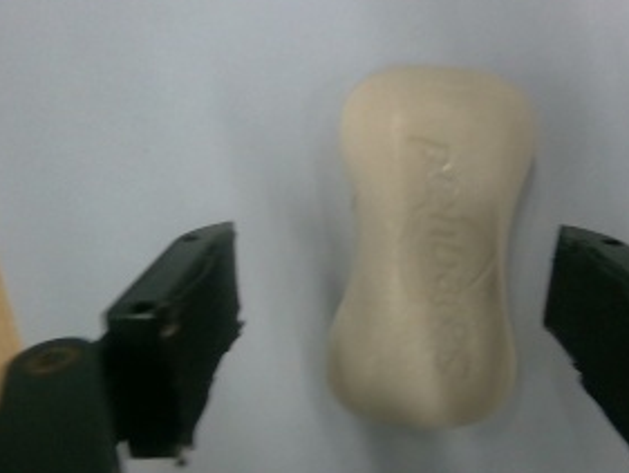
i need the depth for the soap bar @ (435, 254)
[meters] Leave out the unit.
0.113

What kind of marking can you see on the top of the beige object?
Embossed lettering

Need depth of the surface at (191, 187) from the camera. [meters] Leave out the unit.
0.146

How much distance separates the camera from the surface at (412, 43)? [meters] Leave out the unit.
0.141

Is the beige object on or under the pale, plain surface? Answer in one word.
On

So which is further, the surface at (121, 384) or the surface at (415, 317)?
surface at (415, 317)

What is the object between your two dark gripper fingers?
It is a bar of soap.

